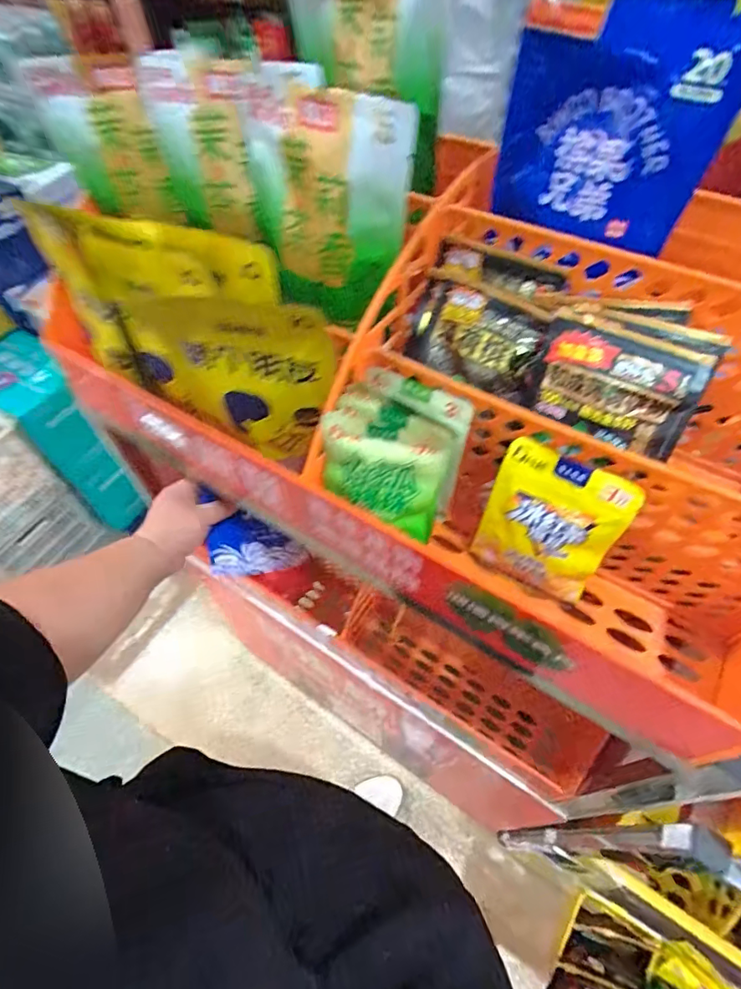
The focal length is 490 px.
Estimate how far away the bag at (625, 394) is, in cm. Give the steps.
Opposite edges: (545, 343), (697, 408)
True size ≈ 11.6 cm
Apparent size = sqrt((697 - 545)^2 + (408 - 343)^2) = 165 px
Distance from the camera = focal length * true size / apparent size = 490 * 11.6 / 165 = 34.4 cm
